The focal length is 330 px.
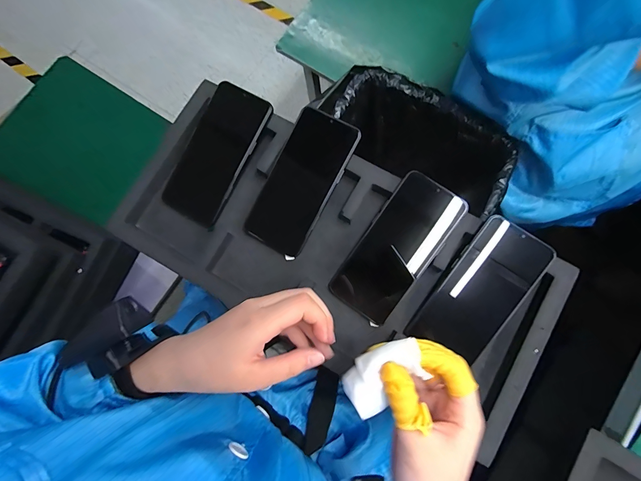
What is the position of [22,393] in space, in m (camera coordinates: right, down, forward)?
(-0.260, 0.134, 0.292)

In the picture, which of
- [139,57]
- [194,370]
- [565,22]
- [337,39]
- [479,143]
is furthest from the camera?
[139,57]

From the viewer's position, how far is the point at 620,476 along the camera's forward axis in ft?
1.094

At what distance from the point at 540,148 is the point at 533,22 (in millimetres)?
258

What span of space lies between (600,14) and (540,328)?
0.924 ft

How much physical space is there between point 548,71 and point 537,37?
0.037m

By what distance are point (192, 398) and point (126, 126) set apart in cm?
68.4

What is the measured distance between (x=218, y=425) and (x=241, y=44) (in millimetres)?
1355

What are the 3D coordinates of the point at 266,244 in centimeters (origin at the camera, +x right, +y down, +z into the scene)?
(-6.5, 0.5, 39.6)

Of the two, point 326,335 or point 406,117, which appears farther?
point 406,117

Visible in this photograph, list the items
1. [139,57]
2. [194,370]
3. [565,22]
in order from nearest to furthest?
1. [194,370]
2. [565,22]
3. [139,57]

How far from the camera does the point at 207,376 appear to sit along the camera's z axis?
246 millimetres

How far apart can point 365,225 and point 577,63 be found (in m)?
0.265

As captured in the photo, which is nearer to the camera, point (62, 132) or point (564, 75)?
point (564, 75)

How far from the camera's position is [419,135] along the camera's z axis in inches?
24.89

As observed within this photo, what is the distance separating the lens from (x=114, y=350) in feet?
0.854

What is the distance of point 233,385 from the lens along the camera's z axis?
0.249 meters

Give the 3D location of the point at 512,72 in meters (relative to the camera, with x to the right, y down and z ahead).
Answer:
(0.201, -0.175, 0.343)

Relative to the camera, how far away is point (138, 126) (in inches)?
29.71

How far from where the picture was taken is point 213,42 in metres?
1.283

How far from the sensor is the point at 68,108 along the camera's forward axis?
754 mm

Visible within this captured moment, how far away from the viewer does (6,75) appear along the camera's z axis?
145.7 cm

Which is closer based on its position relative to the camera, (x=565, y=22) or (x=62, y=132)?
(x=565, y=22)
